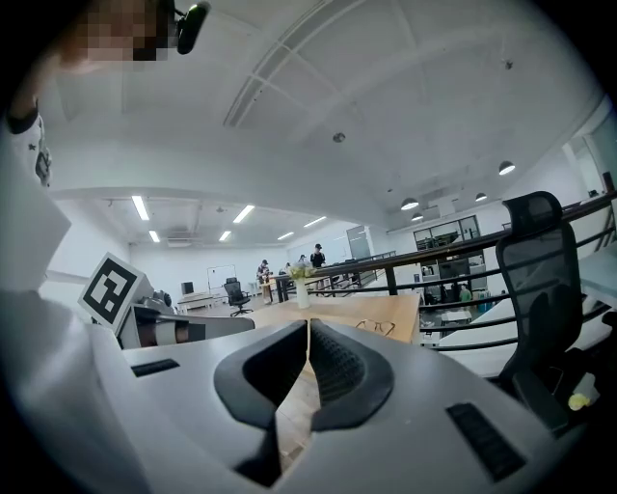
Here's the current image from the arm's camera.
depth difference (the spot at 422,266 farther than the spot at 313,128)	3.53 m
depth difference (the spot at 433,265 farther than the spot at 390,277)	4.54 m
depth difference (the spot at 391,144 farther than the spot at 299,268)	1.53 m
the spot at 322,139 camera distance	2.53 m
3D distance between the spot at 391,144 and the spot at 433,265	5.81 m
